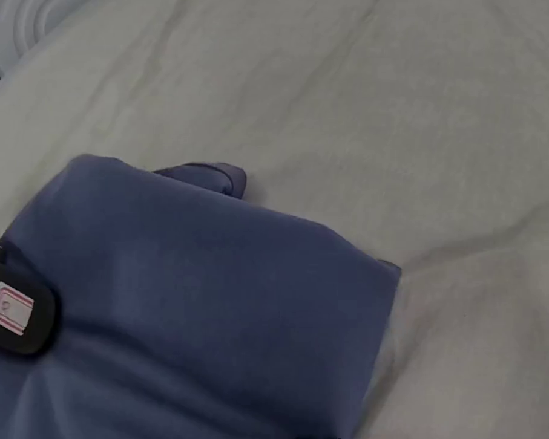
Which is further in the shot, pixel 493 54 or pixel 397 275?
pixel 493 54

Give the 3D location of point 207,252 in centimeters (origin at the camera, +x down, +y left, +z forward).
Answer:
(1.2, 2.5, 12.8)

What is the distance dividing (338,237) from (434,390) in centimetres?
6.4

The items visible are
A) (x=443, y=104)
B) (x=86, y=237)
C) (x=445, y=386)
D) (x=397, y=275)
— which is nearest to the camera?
(x=445, y=386)

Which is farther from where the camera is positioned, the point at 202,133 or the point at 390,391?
the point at 202,133

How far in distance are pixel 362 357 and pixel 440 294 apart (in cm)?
3.8

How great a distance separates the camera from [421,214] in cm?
13.4

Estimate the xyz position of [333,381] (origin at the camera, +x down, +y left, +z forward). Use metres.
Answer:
(0.054, -0.019, 0.105)

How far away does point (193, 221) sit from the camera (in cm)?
13.3

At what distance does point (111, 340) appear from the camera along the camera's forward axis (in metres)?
0.127

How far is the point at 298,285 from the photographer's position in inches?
4.65

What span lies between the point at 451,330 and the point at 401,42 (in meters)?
0.191

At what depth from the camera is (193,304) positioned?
0.123 m

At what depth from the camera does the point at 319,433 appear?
9.9cm

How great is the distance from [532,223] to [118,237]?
174mm

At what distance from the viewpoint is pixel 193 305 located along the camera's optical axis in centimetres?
12.3

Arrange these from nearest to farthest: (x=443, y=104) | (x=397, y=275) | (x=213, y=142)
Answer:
(x=397, y=275)
(x=443, y=104)
(x=213, y=142)

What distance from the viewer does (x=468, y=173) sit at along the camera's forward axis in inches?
5.41

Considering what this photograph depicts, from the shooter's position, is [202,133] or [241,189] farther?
[202,133]

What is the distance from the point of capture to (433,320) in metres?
0.110

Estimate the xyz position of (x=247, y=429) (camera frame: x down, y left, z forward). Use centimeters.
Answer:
(7.2, 1.1, 10.5)

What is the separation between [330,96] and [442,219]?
0.099 m

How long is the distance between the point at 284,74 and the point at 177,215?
0.430 ft
